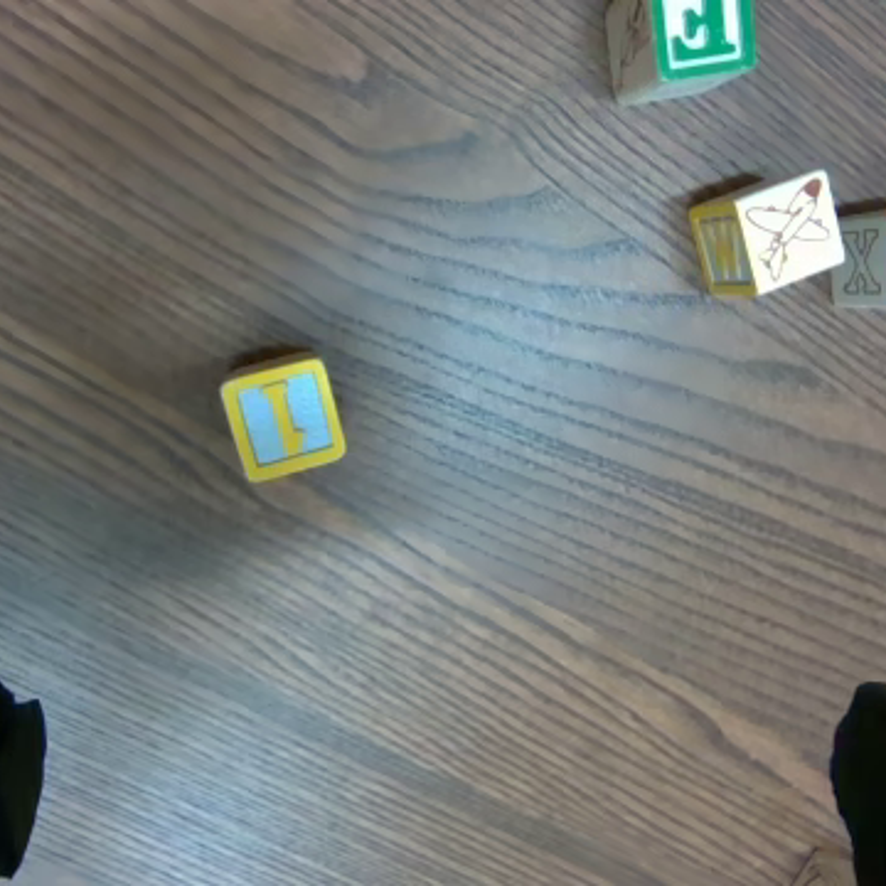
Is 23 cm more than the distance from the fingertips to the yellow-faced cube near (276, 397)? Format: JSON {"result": true}
